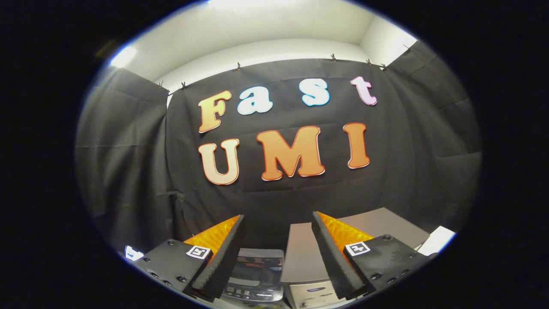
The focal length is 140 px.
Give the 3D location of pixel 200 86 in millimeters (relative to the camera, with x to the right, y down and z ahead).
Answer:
(-676, -696, 902)

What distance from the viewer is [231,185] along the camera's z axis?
32.35 inches

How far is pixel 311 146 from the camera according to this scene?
31.29 inches

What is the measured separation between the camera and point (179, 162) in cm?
84.3

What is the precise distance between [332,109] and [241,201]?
89.3cm

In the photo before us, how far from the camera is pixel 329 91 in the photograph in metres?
0.825

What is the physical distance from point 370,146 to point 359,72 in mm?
781

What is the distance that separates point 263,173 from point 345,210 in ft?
1.938

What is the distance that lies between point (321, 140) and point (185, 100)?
46.07 inches

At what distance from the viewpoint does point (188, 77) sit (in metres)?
1.107

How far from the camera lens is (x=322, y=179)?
0.775m

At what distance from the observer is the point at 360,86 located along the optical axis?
0.822 m

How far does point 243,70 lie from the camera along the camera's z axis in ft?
2.894

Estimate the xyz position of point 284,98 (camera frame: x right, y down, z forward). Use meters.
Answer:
(0.037, -0.440, 0.840)
